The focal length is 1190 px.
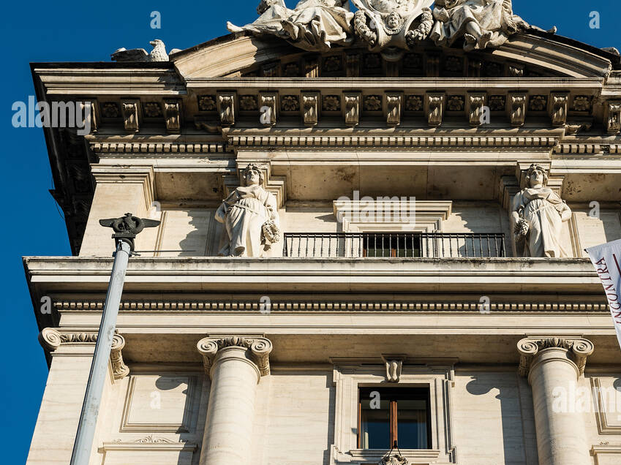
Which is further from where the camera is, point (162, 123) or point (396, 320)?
point (162, 123)

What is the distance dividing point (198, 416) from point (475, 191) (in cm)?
798

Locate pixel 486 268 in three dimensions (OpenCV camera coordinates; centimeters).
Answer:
(323, 67, 2183)

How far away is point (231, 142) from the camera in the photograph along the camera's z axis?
25.5 metres

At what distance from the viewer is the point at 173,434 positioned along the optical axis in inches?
818

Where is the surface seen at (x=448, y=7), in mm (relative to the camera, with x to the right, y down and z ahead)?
(3109, -5088, 26924)

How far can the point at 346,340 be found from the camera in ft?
71.0

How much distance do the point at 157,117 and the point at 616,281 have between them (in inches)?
472

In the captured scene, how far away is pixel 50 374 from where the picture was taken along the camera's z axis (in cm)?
2110

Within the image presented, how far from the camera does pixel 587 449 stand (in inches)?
778

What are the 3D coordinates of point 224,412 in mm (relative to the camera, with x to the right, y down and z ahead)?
(-1459, 3054, 20299)

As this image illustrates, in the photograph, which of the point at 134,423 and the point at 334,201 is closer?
the point at 134,423

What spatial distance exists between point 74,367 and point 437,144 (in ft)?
29.5

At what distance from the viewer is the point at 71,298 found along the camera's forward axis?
72.3ft

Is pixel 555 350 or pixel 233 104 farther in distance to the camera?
pixel 233 104

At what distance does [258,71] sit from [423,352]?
8.07 meters

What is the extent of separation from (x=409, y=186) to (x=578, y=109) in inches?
160

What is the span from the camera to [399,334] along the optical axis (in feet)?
70.7

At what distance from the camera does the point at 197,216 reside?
25.3 metres

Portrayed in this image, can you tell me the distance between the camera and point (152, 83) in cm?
2587

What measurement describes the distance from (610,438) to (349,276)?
5492mm
